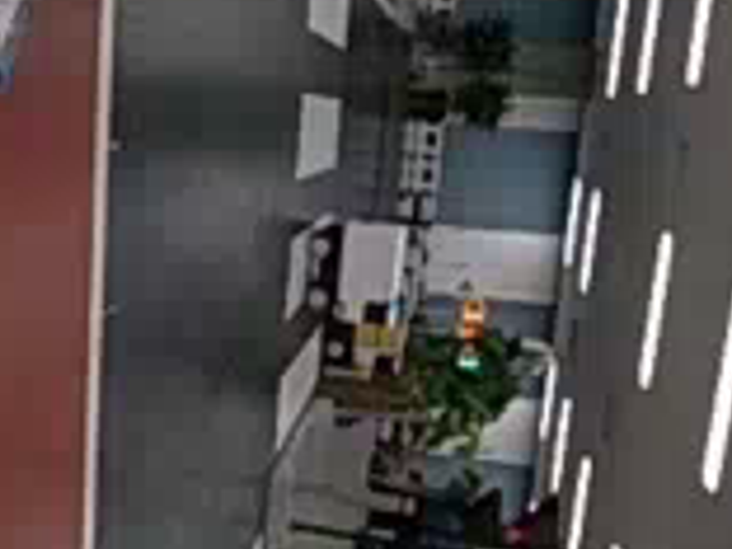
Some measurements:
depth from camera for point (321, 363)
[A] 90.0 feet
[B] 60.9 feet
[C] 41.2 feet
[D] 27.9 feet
[D]

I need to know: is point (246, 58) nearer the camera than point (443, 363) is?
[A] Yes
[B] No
[A]

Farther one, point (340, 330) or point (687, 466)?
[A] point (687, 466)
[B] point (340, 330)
[B]

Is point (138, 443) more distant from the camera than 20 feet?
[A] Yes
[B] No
[B]

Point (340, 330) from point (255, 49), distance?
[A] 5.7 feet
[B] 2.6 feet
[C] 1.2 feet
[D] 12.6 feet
[D]

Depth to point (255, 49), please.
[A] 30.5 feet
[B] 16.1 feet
[B]

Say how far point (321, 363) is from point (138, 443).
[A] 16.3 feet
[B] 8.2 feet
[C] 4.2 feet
[A]

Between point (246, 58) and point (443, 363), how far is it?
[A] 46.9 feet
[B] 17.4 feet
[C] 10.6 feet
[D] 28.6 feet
[B]

